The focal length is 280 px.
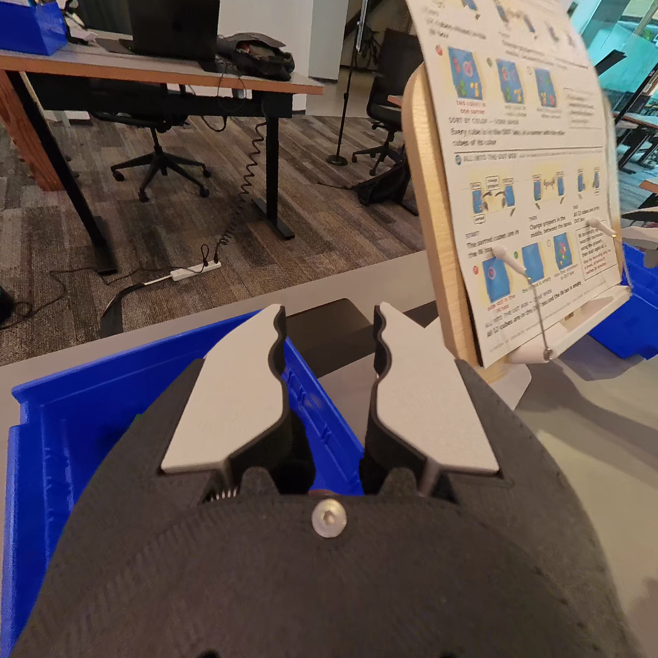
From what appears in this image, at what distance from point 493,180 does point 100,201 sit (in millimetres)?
2439

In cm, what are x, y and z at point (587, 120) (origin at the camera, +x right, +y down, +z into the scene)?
(26.3, -21.3, 28.1)

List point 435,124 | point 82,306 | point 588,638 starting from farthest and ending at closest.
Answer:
point 82,306 > point 435,124 > point 588,638

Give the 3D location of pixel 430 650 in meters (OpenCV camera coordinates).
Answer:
(0.013, 0.042, 0.036)

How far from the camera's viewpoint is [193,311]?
4.450 ft

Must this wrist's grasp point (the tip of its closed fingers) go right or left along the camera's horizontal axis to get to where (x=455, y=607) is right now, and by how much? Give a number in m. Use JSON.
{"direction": "right", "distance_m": 0.017}

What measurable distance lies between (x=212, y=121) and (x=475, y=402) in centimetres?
433.4

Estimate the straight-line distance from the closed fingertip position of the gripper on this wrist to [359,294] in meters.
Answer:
0.37

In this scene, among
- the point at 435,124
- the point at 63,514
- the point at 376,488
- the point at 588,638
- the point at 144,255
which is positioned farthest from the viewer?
the point at 144,255

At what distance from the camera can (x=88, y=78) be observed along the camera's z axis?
0.93m

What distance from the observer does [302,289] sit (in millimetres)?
493

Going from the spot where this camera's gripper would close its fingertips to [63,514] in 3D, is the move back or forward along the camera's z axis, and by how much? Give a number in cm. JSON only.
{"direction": "forward", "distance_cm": 5.8}

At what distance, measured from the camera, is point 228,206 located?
2060mm

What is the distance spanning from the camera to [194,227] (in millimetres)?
1821

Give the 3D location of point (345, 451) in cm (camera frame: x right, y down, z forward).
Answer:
(1.5, 10.7, 24.0)

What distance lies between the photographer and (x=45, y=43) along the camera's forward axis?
81.9 cm

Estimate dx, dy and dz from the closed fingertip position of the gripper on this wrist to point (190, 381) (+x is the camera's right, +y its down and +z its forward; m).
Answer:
(-0.042, 0.026, -0.060)

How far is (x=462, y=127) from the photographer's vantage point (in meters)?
0.19

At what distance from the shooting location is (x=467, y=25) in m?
0.20

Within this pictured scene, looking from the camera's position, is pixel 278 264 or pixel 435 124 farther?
pixel 278 264

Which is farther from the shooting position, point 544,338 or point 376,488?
point 376,488

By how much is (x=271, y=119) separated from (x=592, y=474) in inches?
76.75

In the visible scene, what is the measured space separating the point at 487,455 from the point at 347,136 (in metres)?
4.60

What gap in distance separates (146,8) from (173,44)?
124 millimetres

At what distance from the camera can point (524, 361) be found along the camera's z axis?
0.22 meters

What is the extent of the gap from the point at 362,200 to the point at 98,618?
2.74 meters

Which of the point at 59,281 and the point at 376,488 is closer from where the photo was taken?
the point at 376,488
